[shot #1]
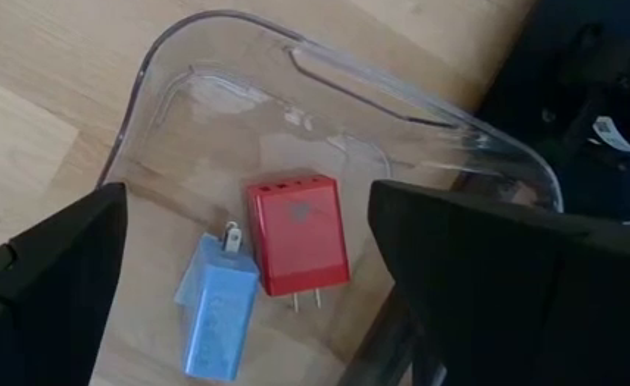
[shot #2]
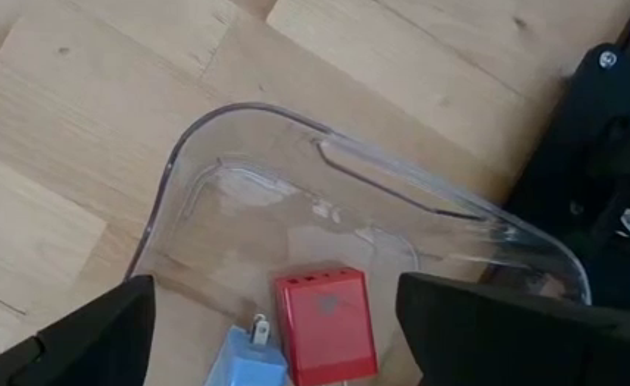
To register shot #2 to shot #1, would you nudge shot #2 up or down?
Up
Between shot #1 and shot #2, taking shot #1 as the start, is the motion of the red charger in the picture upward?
No
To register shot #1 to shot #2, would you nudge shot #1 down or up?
Down
